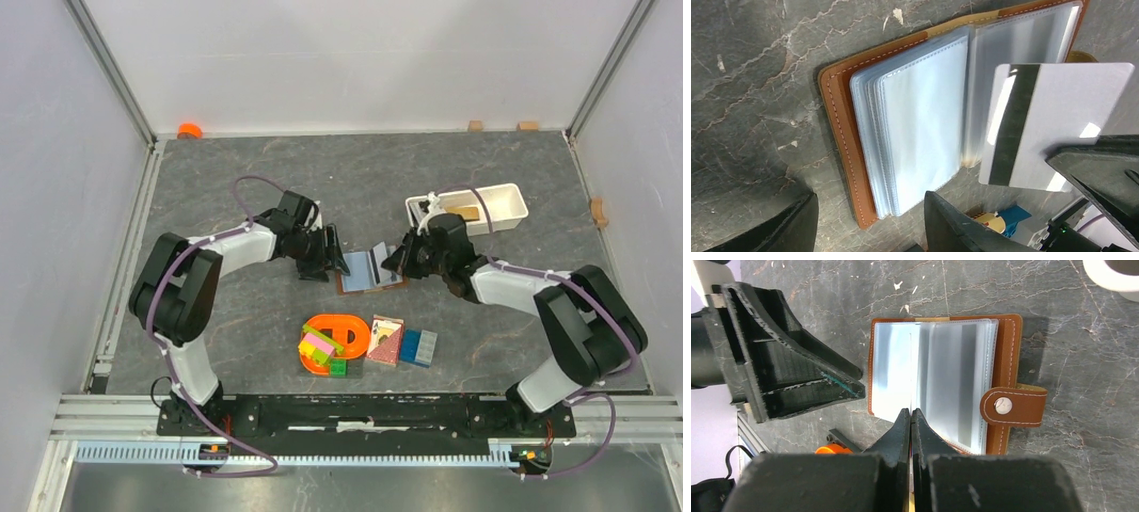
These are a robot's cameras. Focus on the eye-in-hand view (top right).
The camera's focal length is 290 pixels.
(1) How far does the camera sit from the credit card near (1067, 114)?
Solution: In camera coordinates, the credit card near (1067, 114) has a depth of 5.7 inches.
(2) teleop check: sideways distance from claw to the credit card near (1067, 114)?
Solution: The lateral move that lines the hand up with the credit card near (1067, 114) is 3.9 inches to the right.
